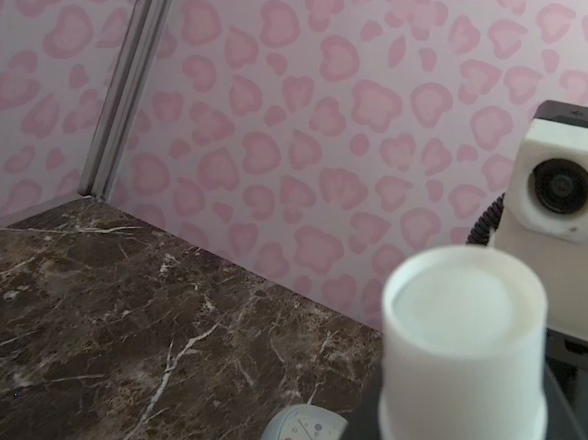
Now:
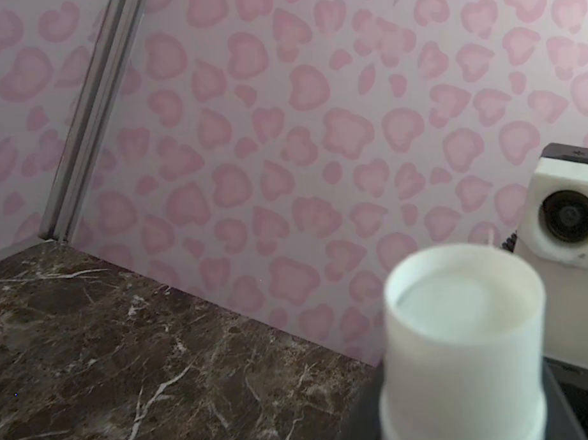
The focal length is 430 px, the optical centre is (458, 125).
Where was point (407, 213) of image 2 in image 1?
[432, 189]
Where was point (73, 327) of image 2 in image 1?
[109, 279]
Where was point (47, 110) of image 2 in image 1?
[87, 69]
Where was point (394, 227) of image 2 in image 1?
[419, 203]
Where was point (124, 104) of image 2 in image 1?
[160, 68]
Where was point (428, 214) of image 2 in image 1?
[453, 191]
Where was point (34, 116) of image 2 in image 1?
[75, 74]
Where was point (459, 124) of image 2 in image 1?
[488, 101]
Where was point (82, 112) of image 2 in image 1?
[120, 73]
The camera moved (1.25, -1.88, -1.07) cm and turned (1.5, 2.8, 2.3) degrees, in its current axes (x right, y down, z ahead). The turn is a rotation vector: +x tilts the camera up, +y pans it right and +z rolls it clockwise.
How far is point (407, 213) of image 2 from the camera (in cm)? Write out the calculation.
In image 1: (432, 189)
Lens distortion: small, but non-square pixels can throw off triangulation
Estimated depth: about 75.3 cm
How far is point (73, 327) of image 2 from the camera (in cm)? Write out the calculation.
In image 1: (109, 279)
Lens distortion: small, but non-square pixels can throw off triangulation
Estimated depth: about 54.0 cm
